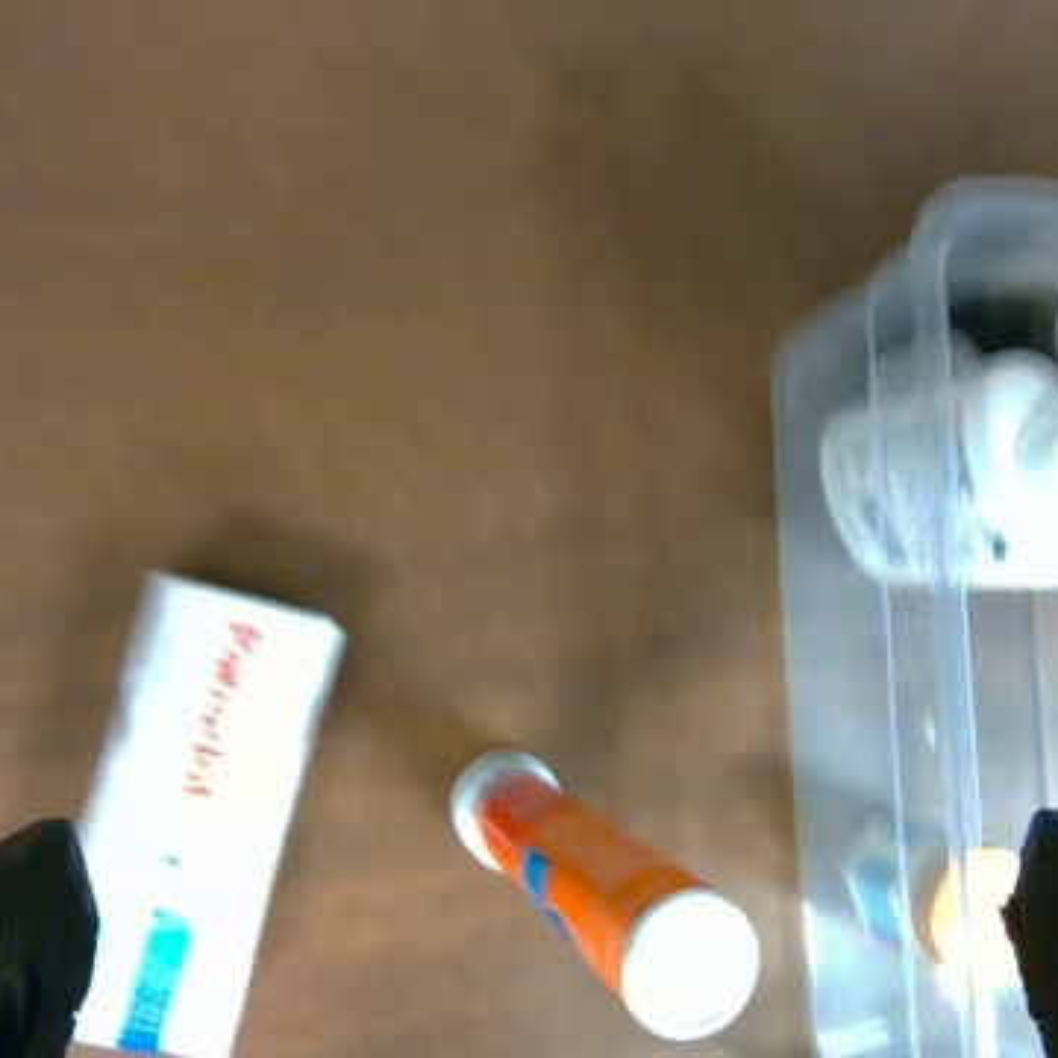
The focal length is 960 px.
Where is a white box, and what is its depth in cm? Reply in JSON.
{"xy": [227, 674], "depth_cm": 26.0}
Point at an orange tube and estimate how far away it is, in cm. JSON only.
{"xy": [659, 930], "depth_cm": 17.7}
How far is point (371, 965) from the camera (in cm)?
29.3
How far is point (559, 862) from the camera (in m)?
0.219
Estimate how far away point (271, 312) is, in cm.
30.0
